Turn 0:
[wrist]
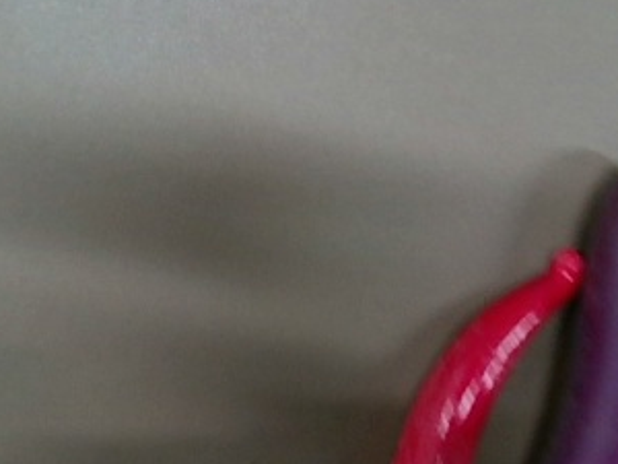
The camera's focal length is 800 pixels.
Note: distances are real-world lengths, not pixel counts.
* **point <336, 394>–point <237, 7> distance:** 12.0 centimeters
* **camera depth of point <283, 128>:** 23.0 centimeters
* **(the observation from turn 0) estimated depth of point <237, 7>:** 22.1 centimeters
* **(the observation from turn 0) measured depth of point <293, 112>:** 23.0 centimeters
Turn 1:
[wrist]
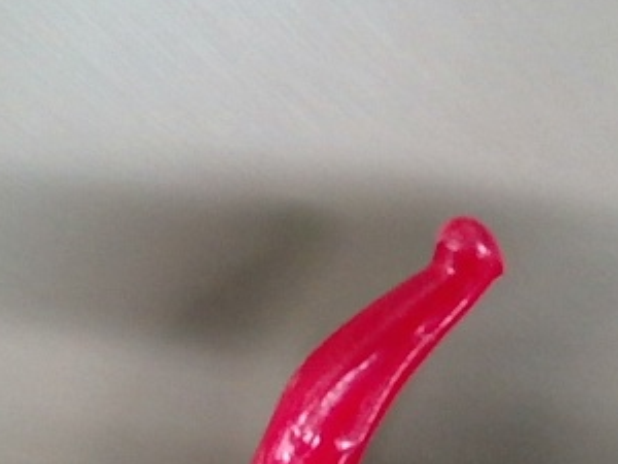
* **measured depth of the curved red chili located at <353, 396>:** 12.8 centimeters
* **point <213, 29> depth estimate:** 15.5 centimeters
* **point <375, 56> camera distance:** 15.8 centimeters
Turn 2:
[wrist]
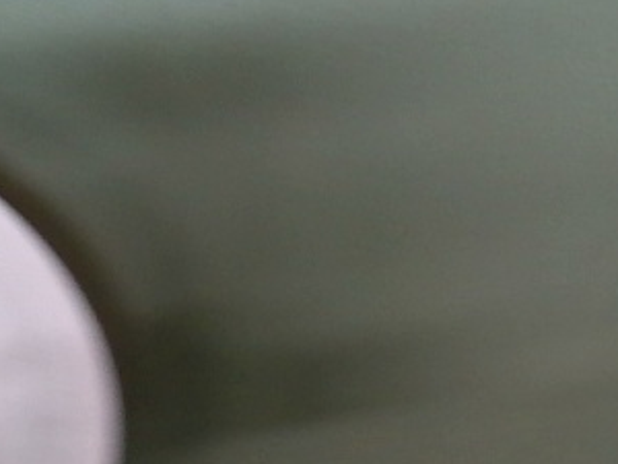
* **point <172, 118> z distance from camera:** 25.0 centimeters
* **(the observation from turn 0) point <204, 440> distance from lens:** 24.9 centimeters
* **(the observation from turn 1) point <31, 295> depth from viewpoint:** 16.1 centimeters
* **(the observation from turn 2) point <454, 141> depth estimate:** 26.7 centimeters
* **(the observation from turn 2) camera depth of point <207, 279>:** 26.6 centimeters
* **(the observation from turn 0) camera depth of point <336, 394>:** 25.3 centimeters
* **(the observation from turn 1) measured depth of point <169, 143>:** 15.8 centimeters
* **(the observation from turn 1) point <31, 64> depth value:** 15.5 centimeters
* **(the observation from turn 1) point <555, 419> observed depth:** 17.0 centimeters
